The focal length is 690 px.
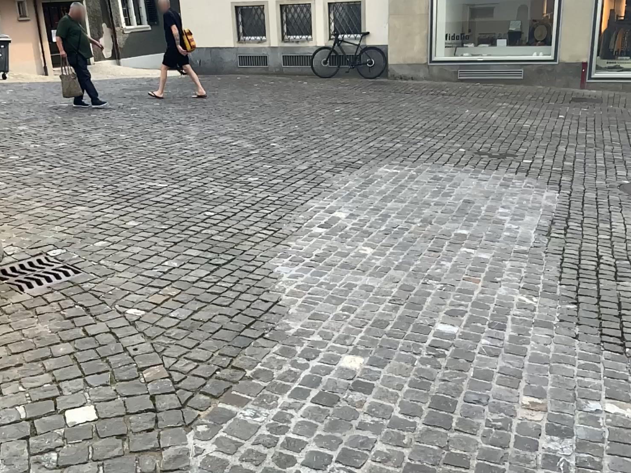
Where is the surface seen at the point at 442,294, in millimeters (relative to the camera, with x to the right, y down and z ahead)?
(727, 334, 3932)

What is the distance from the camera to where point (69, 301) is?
3.62 m

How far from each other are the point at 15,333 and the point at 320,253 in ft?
6.48

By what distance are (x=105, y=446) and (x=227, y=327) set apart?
3.46 ft

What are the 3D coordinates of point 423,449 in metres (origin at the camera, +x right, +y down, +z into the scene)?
(0.39, 0.77, 2.48)

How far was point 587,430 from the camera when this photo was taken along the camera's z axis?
2.64 meters

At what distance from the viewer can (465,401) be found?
9.23 feet

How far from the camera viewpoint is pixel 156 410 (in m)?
2.62

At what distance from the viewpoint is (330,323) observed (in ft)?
11.3

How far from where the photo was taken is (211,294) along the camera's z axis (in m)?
3.74

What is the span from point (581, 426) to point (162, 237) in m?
2.99

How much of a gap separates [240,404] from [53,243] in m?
2.41

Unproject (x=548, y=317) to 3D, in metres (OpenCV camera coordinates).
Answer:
(1.26, 0.44, 3.72)

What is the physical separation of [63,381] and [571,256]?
136 inches

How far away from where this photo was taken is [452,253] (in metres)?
4.66

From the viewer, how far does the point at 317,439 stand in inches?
98.2

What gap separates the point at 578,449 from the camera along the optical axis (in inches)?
99.0
